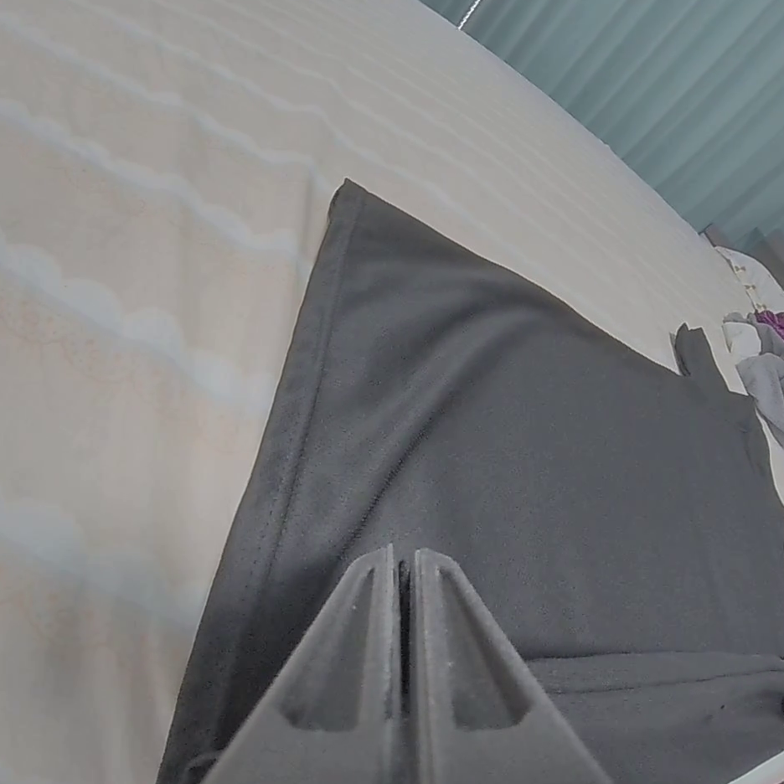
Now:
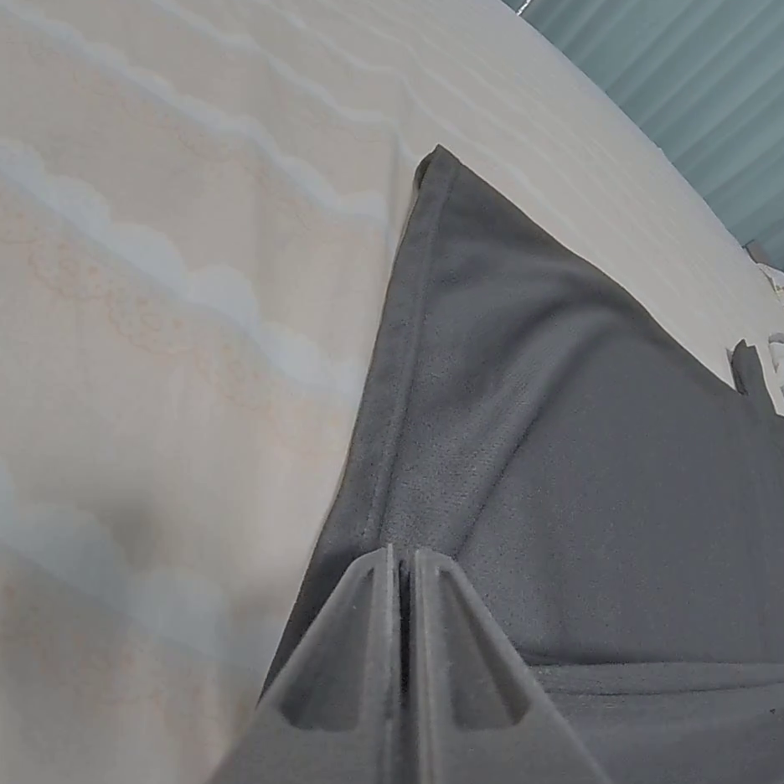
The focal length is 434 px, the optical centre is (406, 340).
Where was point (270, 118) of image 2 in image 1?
[195, 171]
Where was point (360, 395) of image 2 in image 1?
[272, 403]
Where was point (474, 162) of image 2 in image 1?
[386, 188]
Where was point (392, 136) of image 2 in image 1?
[307, 173]
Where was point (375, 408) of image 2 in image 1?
[284, 413]
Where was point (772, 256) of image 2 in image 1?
[731, 238]
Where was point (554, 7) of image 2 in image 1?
[497, 15]
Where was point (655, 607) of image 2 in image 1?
[573, 577]
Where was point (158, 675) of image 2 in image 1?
[111, 626]
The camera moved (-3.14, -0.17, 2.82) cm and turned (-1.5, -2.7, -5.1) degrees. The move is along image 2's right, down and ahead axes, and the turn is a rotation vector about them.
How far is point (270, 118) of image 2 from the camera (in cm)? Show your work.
In image 1: (195, 171)
Lens distortion: too large to triangulate
Depth by eye ~ 18.4 cm
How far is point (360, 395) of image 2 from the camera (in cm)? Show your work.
In image 1: (272, 403)
Lens distortion: small
With the camera's turn undone = (272, 403) rotated by (1.5, 2.7, 5.1) degrees = (290, 380)
Shift in x = 290 - 360 = -70 px
Pixels from centre = 290 - 406 = -116 px
Depth = (focal length * move right - pixels from centre * move ahead) / shift = (434 * (-3.14) - (-116) * 2.82) / (-70) = (-1362.76 - (-327.12)) / (-70) = -1035.64 / (-70) = 14.8 cm
